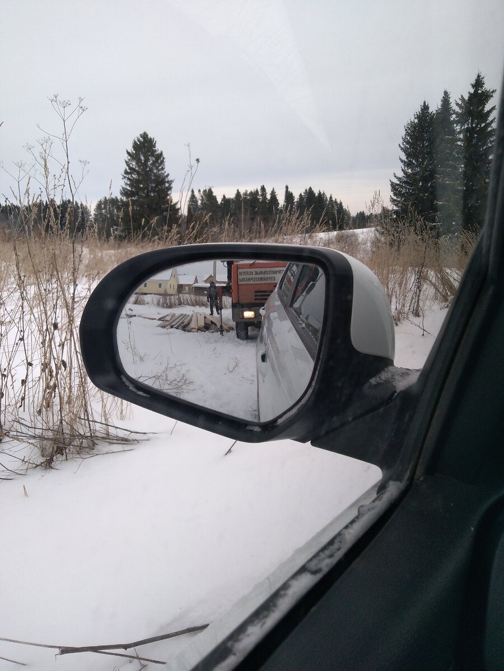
Range to the mirror glass?
Options: 442 mm | 259 mm | 89 mm | 152 mm
442 mm

Determine whether the car side mirror is positioned at a distance of less than 1000 mm from the camera.
Options: Yes | No
Yes

I'd like to know the distance between the car side mirror near (241, 338) and the mirror glass near (227, 333). I need it in mm.
12 mm.

